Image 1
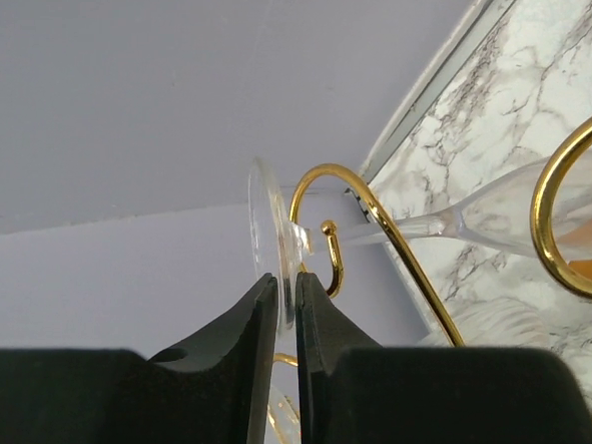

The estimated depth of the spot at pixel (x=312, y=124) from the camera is 0.526 m.
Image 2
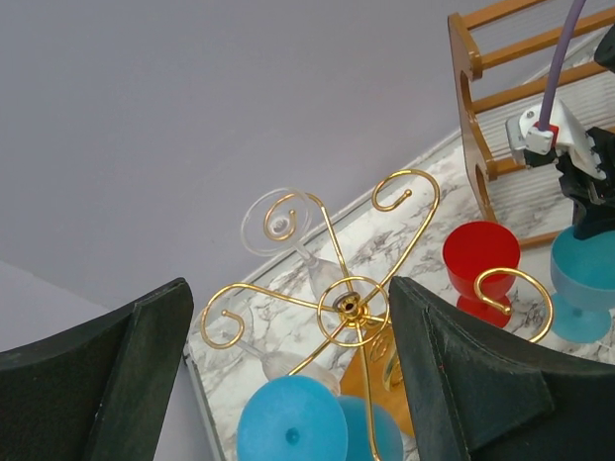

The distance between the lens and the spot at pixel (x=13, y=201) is 0.491 m.
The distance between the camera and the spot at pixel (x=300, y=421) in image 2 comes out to 0.239 m.
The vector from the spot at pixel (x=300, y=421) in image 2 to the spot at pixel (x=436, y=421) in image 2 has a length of 0.161 m.
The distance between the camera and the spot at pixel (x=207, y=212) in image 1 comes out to 0.581 m.
